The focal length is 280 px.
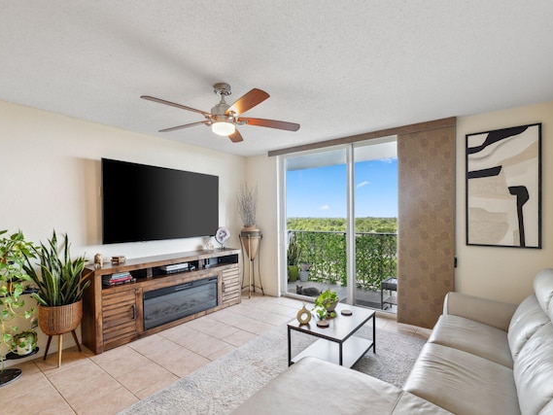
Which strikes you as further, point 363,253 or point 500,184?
point 363,253

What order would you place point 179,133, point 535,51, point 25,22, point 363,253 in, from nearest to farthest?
point 25,22 < point 535,51 < point 179,133 < point 363,253

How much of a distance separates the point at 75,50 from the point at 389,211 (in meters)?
3.69

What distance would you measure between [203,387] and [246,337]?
0.92 m

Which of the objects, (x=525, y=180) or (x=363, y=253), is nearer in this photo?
(x=525, y=180)

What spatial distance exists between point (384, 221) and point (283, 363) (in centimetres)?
241

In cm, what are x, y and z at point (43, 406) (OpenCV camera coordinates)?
(-169, 144, 198)

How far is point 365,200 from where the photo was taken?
13.2 feet

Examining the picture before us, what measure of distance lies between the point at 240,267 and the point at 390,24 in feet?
12.8

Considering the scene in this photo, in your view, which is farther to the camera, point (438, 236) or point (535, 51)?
point (438, 236)

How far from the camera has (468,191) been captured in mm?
3041

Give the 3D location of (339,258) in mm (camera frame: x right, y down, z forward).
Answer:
(1035, 832, 4603)

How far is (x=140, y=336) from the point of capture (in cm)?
306

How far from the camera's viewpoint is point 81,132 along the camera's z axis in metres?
3.03

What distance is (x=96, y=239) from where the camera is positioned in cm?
317

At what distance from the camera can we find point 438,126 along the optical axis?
3.16 metres

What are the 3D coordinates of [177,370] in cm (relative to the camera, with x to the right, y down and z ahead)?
(-88, 144, 244)

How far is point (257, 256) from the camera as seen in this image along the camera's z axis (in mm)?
4924

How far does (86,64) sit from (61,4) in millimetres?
608

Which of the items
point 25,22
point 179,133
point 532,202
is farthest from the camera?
point 179,133

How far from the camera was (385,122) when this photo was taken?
10.7ft

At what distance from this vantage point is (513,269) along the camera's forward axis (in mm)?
2860

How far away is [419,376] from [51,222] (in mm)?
3449
